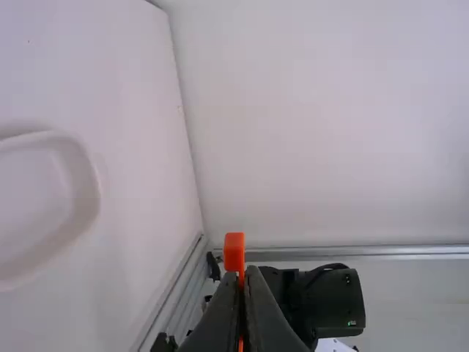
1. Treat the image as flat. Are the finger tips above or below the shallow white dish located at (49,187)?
below
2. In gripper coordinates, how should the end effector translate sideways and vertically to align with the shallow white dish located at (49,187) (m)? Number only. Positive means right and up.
[-0.253, -0.102]
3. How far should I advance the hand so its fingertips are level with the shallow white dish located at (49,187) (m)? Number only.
0.261
